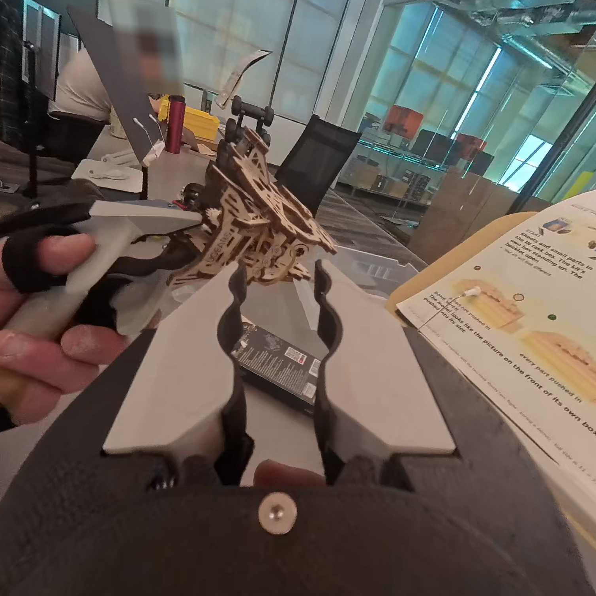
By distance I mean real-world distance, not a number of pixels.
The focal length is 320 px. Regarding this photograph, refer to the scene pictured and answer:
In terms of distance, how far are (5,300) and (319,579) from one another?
0.210 meters

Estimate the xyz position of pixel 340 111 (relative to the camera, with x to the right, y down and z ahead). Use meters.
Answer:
(0.610, -2.816, 4.774)

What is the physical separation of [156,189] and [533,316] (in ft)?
3.119

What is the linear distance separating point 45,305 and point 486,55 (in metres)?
6.123

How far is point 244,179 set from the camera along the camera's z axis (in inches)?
6.48

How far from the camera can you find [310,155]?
65.23 inches

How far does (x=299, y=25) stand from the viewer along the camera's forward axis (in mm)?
4282

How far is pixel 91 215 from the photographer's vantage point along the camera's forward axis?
0.563 feet

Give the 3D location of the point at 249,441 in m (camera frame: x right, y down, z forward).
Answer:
(-0.058, 0.165, 0.367)

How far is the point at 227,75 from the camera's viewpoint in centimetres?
426.6

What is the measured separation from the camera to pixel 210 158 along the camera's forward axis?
1.434 metres

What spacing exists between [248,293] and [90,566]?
1.958 feet

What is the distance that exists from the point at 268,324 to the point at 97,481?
1.687ft

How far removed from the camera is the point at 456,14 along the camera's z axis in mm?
4334

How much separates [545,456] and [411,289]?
19.9 centimetres

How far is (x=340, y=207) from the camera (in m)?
4.502

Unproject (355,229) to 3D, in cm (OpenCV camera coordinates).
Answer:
(66.5, -82.6, 381.8)

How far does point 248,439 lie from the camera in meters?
0.368
